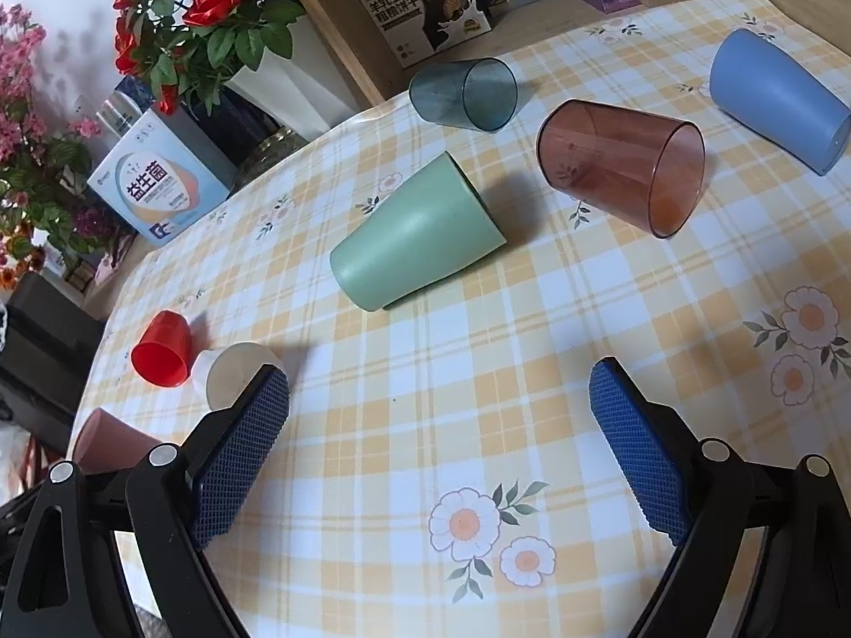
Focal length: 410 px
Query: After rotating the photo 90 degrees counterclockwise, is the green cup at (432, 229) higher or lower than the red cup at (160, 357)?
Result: higher
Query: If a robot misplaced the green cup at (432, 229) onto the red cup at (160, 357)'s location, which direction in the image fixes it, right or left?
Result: right
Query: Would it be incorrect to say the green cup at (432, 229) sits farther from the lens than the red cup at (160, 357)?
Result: yes
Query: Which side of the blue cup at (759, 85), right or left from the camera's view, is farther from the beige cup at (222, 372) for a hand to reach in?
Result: right
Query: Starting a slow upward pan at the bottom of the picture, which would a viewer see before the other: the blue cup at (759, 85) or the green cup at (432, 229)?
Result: the green cup
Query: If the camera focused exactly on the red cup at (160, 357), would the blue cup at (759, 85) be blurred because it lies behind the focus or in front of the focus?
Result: in front of the focus
